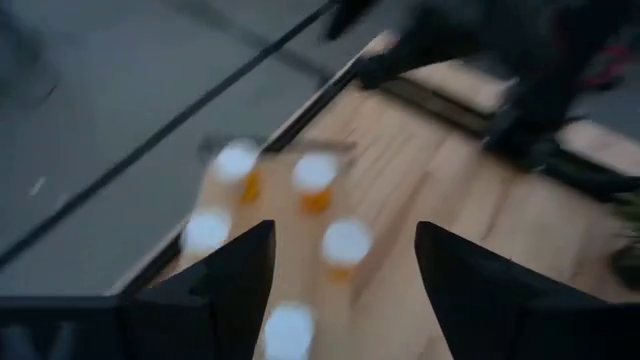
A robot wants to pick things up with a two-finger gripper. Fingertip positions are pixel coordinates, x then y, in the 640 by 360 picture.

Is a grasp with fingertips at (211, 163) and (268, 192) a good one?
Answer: Yes

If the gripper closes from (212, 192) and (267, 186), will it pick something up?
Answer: Yes

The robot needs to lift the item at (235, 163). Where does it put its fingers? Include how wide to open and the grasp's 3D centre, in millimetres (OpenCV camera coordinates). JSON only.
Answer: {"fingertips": [[212, 185], [268, 165]], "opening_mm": 70, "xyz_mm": [-96, -9, 386]}

